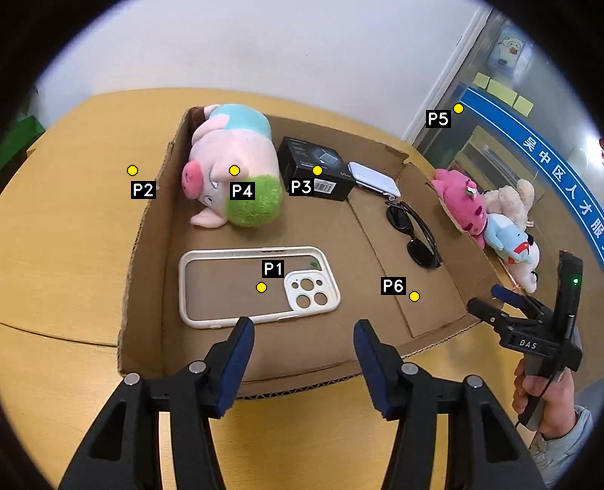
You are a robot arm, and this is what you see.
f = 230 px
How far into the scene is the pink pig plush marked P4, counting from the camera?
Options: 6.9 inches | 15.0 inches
6.9 inches
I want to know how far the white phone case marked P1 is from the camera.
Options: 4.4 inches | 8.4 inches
8.4 inches
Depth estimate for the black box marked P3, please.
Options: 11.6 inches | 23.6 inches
11.6 inches
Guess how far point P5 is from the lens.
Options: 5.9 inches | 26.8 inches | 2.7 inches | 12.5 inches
26.8 inches
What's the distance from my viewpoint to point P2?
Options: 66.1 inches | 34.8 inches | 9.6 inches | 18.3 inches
9.6 inches
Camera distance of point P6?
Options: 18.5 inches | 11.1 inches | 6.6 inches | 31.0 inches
11.1 inches
